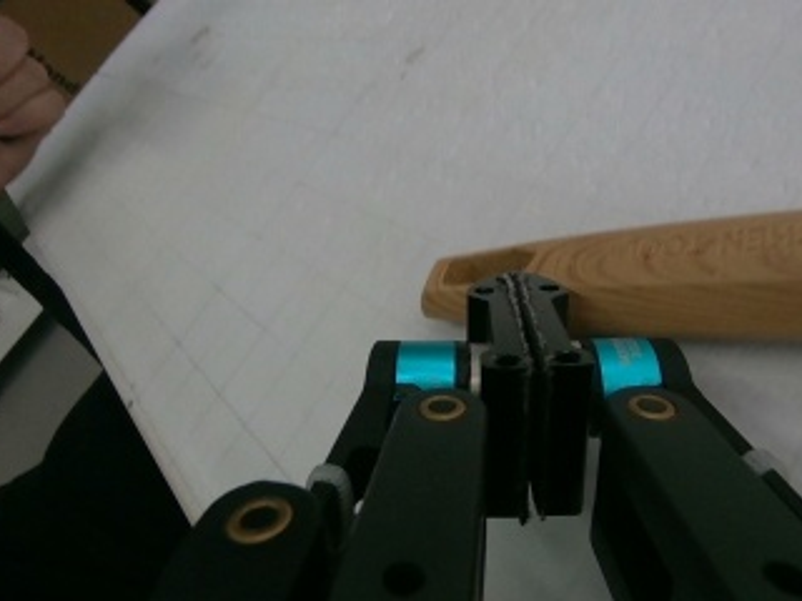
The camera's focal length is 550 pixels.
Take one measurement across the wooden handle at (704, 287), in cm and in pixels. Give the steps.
True span: about 2.0 cm
Opposite edges: (704, 221), (704, 336)
Apparent span = 336 - 221 = 115 px
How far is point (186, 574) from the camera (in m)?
0.05
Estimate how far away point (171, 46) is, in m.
0.39
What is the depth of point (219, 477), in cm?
15.1
